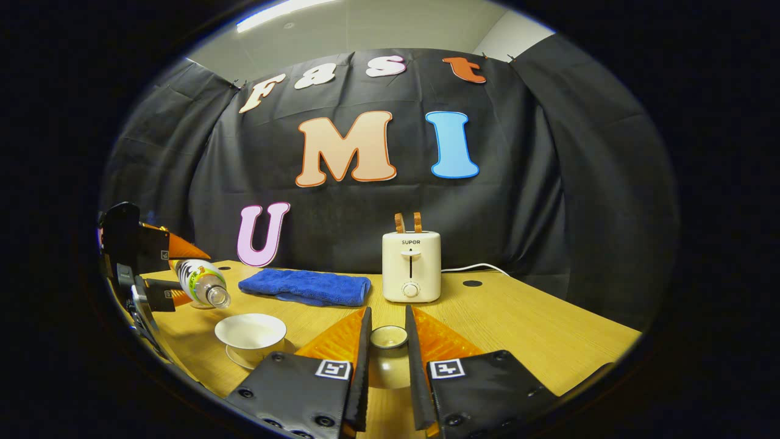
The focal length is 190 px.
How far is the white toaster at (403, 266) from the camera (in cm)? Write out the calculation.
True size: about 12.4 cm
Opposite edges: (382, 266), (440, 266)
Size in the image = 440 - 382 = 58 px
Distance = focal length * true size / size in the image = 190 * 12.4 / 58 = 40.6 cm
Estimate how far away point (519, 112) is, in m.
0.521
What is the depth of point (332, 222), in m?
0.688
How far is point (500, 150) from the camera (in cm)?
56.9
